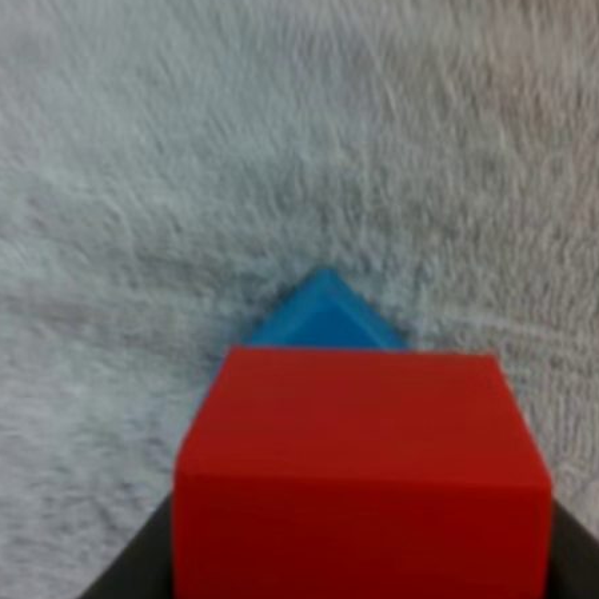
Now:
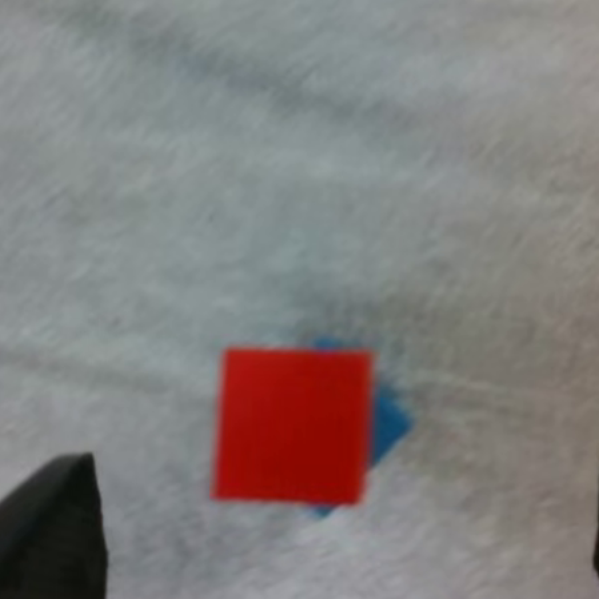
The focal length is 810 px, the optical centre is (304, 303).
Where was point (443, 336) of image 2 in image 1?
[483, 262]
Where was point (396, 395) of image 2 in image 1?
[416, 339]
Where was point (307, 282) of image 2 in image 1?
[293, 175]
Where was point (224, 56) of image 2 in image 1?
out of view
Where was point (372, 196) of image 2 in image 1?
[399, 47]
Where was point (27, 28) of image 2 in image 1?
out of view
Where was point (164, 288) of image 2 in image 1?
[75, 173]
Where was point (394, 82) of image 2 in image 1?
out of view
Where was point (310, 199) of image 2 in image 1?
[302, 45]
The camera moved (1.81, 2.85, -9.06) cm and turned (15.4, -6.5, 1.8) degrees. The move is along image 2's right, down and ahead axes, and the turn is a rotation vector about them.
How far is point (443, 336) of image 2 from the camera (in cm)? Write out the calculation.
Same point in image 1: (483, 262)
Lens distortion: small
With the camera's turn undone = (483, 262) rotated by (-15.4, 6.5, -1.8) degrees = (590, 478)
Parallax in x = 590 - 443 = 147 px
Pixels from centre = 590 - 304 = 286 px
Depth = (focal length · move right - pixels from centre · move ahead) / parallax = (810 · 1.81 - 286 · (-9.06)) / 147 = (1466.1 - (-2591.16)) / 147 = 4057.26 / 147 = 27.6 cm
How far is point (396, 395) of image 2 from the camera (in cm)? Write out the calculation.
Same point in image 1: (416, 339)
Lens distortion: small
With the camera's turn undone = (416, 339) rotated by (-15.4, 6.5, -1.8) degrees = (525, 564)
Parallax in y = 564 - 395 = 169 px
Pixels from centre = 564 - 303 = 261 px
Depth = (focal length · move down - pixels from centre · move ahead) / parallax = (810 · 2.85 - 261 · (-9.06)) / 169 = (2308.5 - (-2364.66)) / 169 = 4673.16 / 169 = 27.7 cm
